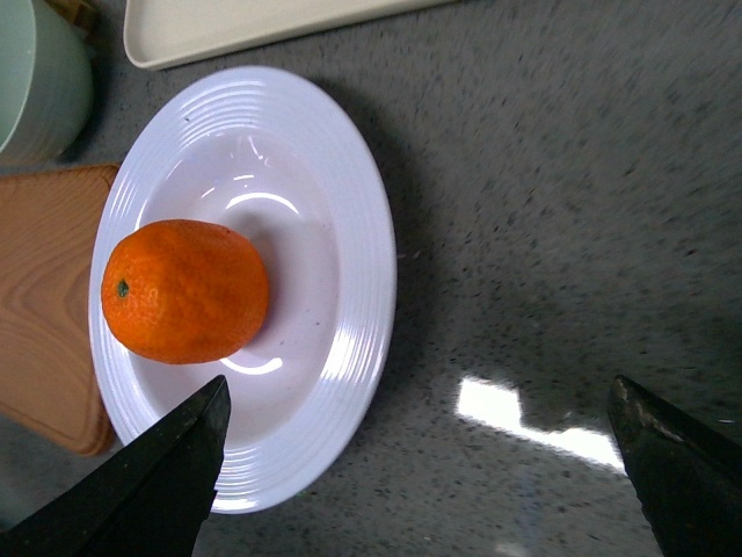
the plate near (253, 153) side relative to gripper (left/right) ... Left
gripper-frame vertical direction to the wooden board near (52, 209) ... Down
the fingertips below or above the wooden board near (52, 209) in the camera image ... Below
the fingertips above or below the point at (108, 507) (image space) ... Above
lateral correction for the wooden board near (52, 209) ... Left
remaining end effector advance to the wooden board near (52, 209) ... 10.8 inches
